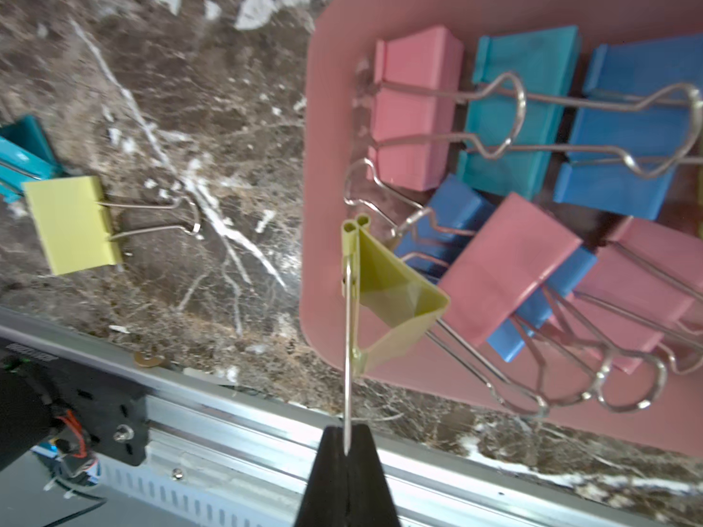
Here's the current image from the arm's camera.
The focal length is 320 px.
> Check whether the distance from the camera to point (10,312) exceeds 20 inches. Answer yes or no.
no
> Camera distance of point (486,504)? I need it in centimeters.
Roughly 19.7 centimeters.
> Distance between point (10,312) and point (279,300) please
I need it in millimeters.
I get 235 millimeters.
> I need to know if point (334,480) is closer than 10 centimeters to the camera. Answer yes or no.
yes
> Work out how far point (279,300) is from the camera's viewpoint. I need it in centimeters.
Depth: 18.5 centimeters.
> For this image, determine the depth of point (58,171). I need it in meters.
I'd estimate 0.186 meters.
